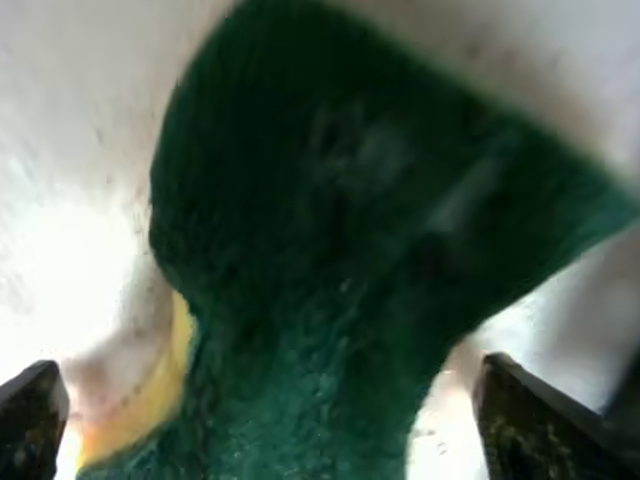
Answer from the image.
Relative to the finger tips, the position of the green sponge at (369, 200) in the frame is higher.
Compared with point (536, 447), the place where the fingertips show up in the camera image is higher.
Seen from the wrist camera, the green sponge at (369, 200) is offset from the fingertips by 17mm to the right.
